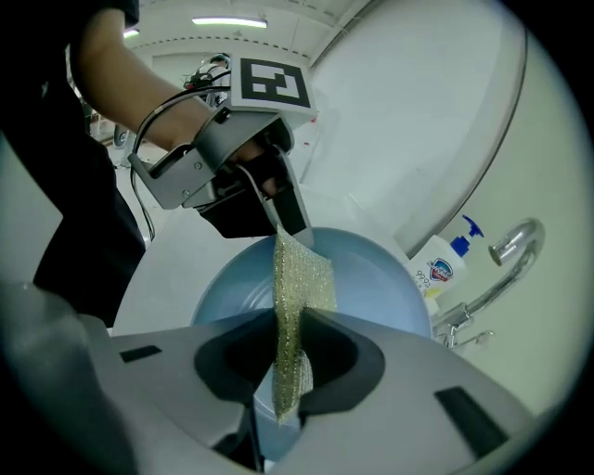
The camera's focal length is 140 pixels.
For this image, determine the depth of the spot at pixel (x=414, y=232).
35.3 centimetres
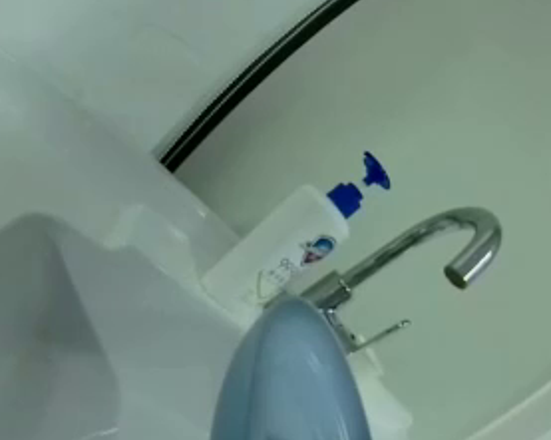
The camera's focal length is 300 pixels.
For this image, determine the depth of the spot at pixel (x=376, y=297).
62.4 centimetres
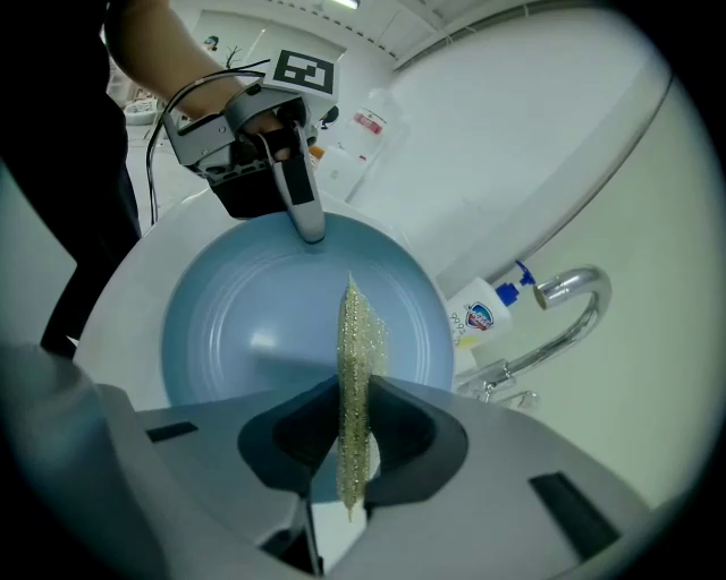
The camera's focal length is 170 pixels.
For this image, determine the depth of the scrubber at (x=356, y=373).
9.2 centimetres
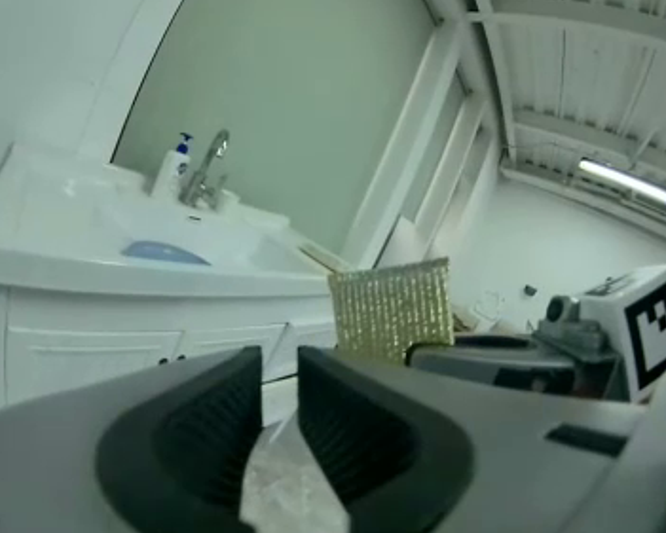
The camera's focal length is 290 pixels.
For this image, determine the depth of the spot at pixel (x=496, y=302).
436.6 centimetres
